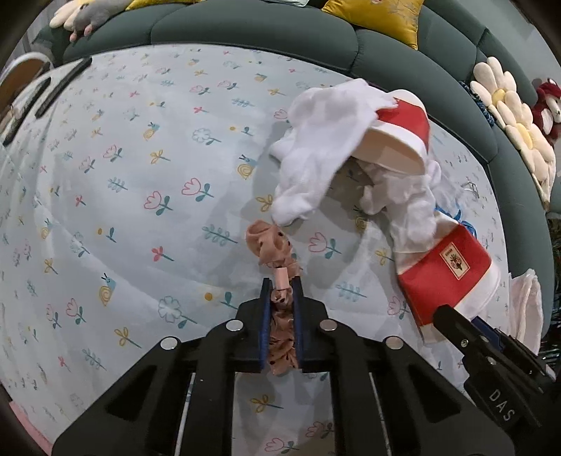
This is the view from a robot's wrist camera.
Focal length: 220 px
Given the floral tablecloth @ (123,210) and pixel (257,408), the farther one from the lens is the floral tablecloth @ (123,210).
The camera's distance to pixel (451,183) comes out to 7.7 inches.
In camera coordinates, pixel (207,138) has a depth of 6.4 inches.
